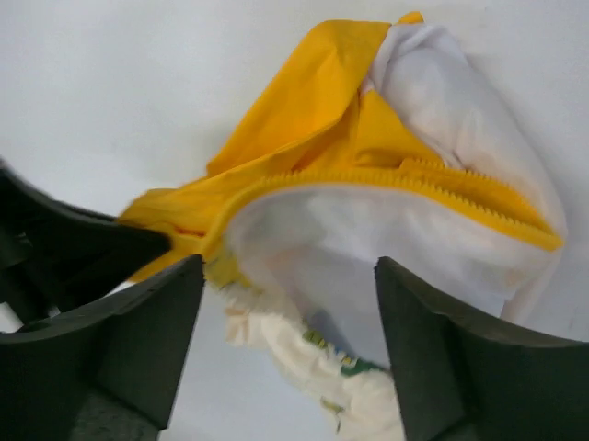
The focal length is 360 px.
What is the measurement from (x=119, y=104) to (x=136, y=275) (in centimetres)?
25.2

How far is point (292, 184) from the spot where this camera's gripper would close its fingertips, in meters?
0.076

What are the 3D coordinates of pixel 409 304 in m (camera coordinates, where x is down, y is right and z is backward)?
(0.025, 0.030, -0.103)

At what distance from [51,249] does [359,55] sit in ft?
0.722

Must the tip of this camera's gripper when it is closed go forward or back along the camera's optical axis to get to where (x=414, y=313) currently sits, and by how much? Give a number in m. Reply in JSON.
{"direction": "back", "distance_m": 0.051}

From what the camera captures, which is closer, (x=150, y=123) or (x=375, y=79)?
(x=375, y=79)

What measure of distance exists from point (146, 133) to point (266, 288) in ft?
0.842

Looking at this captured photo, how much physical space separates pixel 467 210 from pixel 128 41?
417 millimetres

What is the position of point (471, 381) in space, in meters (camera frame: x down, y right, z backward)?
(0.030, 0.031, -0.065)

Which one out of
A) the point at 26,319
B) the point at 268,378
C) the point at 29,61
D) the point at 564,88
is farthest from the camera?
the point at 29,61

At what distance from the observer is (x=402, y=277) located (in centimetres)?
11.6

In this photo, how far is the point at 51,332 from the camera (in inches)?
2.73

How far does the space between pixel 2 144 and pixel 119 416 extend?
620mm

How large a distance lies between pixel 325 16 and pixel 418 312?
0.297m

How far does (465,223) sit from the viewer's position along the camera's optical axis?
192 mm

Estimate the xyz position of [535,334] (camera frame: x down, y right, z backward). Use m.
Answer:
(0.023, 0.046, -0.070)

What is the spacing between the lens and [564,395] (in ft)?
0.154

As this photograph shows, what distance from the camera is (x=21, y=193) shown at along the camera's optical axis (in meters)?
0.198

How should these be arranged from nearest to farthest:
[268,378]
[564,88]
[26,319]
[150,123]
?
[26,319], [564,88], [268,378], [150,123]

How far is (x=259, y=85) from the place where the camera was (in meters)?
0.342

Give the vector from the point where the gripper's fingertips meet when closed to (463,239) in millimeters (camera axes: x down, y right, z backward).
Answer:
(-7, 93, -46)

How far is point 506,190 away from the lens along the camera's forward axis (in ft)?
0.679

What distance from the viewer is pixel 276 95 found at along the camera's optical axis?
22.3cm

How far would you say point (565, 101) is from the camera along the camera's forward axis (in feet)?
0.795

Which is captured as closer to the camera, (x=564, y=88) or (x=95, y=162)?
(x=564, y=88)

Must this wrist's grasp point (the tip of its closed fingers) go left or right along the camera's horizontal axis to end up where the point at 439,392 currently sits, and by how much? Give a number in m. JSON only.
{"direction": "right", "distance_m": 0.037}

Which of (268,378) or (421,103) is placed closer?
(421,103)
